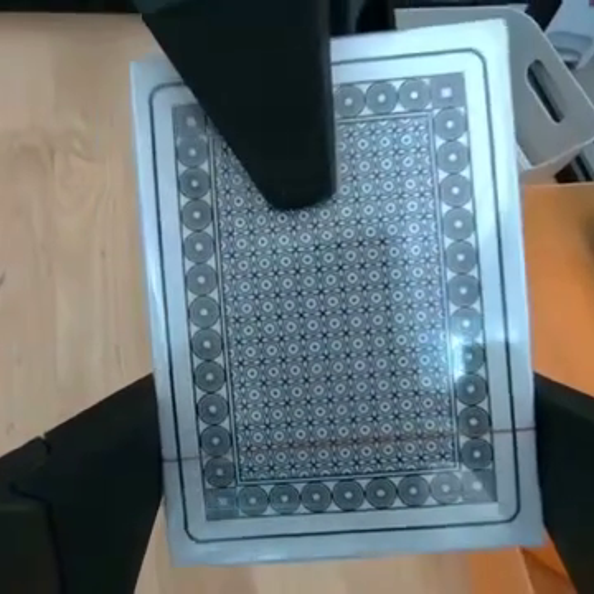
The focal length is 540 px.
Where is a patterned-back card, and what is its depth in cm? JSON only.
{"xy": [340, 324], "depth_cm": 9.6}
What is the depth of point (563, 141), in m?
0.39
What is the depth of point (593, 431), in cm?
7.8
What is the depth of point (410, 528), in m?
0.10
